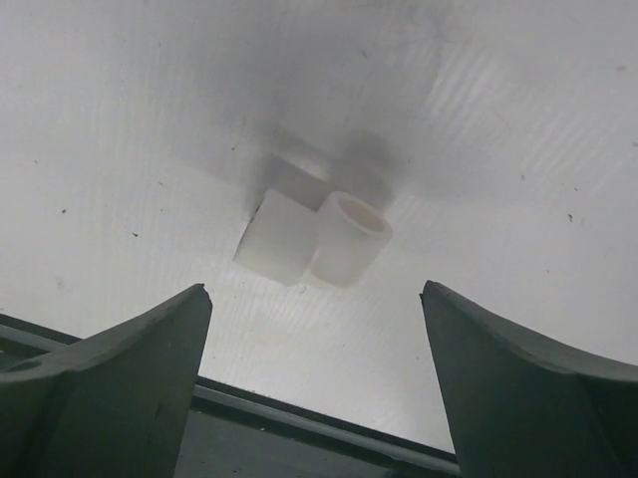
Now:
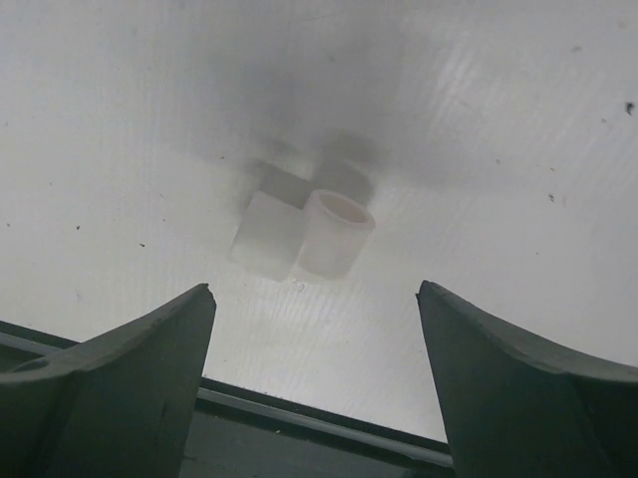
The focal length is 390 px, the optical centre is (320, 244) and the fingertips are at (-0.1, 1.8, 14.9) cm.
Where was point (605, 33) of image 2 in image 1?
out of view
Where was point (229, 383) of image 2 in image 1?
[217, 380]
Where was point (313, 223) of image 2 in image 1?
[328, 228]
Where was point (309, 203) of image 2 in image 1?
[325, 206]
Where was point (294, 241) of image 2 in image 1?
[307, 246]
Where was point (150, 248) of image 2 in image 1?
[143, 238]
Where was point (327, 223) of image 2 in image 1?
[344, 230]
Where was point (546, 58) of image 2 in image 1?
[587, 74]
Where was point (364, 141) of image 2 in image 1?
[387, 145]
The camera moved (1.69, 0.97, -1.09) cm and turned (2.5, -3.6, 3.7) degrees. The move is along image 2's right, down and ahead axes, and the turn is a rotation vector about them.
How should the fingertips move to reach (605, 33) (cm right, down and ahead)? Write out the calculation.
Match in image 1: out of view, so can't triangulate
Depth by eye: about 15.2 cm
Right of the camera = (x - centre x) * depth / focal length = (605 - 320) * 15.2 / 390 = 11.1 cm
Down from the camera = (y - centre y) * depth / focal length = (33 - 244) * 15.2 / 390 = -8.2 cm
Offset = (right, down, depth) - fingertips = (11.1, -8.2, 15.2) - (-0.1, 1.8, 14.9) = (11.2, -10.0, 0.3) cm
Between the fingers? no
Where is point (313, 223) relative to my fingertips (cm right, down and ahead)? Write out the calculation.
Match in image 1: (328, 228)
Lens distortion: small
Without the rotation = (328, 228) rotated by (-2.5, 3.6, -3.7) degrees = (352, 244)
Disparity in x = 352 - 313 = 39 px
Pixels from centre = 352 - 320 = 32 px
Depth = (focal length * move right - pixels from centre * move ahead) / disparity = (390 * 1.69 - 32 * (-1.09)) / 39 = (659.1 - (-34.88)) / 39 = 693.98 / 39 = 17.8 cm
Right of the camera = (x - centre x) * depth / focal length = (313 - 320) * 17.8 / 390 = -0.3 cm
Down from the camera = (y - centre y) * depth / focal length = (223 - 244) * 17.8 / 390 = -1.0 cm
Offset = (right, down, depth) - fingertips = (-0.3, -1.0, 17.8) - (-0.1, 1.8, 14.9) = (-0.2, -2.8, 2.9) cm
Between the fingers? no
